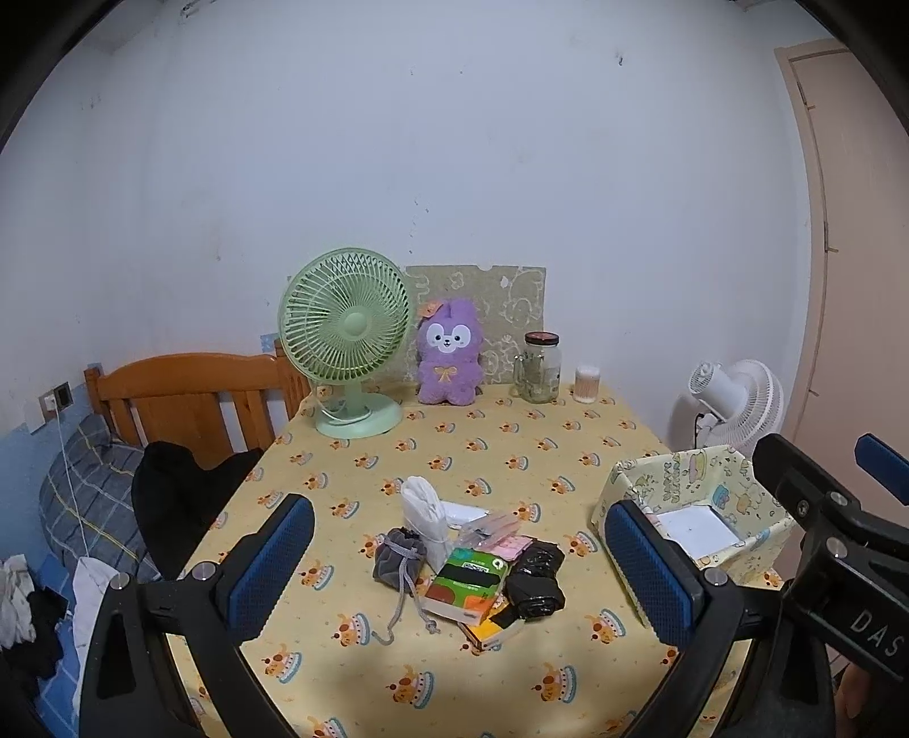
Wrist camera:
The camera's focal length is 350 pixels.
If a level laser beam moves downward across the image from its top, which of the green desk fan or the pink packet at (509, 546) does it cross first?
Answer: The green desk fan.
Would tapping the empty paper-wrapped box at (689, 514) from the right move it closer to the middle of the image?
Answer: Yes.
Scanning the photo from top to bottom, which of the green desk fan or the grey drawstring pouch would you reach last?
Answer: The grey drawstring pouch.
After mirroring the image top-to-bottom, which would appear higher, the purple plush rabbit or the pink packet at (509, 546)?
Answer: The pink packet.
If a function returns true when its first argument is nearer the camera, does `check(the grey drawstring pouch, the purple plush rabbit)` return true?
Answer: Yes.
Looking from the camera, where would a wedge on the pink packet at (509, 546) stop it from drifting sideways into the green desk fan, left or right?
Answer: Left.
